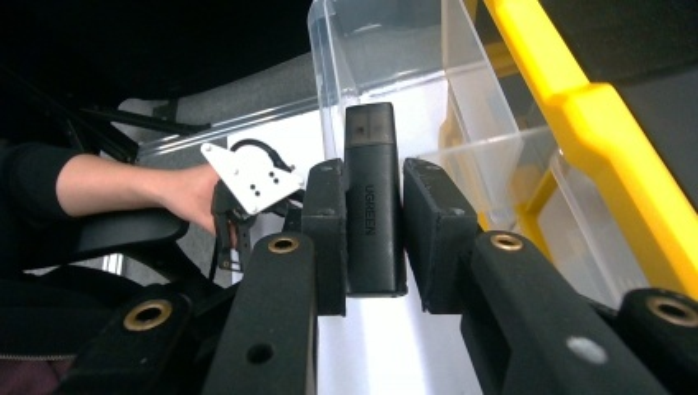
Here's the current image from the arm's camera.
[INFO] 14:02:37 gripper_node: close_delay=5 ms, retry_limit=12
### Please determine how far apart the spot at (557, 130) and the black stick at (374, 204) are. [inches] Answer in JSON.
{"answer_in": 3.2}

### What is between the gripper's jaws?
A black UGREEN USB-style stick

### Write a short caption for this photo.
A robotic gripper works near clear plastic bins while a person's arm rests nearby.

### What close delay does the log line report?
The log line reports a close delay of 5 ms.

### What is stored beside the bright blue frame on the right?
The frame is yellow, not blue.

